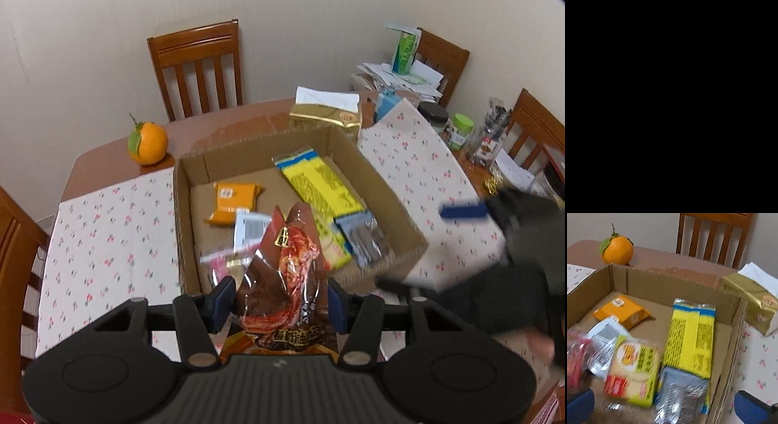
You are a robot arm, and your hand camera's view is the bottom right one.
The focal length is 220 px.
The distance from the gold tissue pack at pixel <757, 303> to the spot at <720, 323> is 8cm.
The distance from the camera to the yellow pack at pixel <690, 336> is 31cm.
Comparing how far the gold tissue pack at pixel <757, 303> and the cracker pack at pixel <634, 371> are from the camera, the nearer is the cracker pack.
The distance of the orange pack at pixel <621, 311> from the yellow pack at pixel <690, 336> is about 11cm.
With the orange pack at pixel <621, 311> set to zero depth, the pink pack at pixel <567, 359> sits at -9cm.
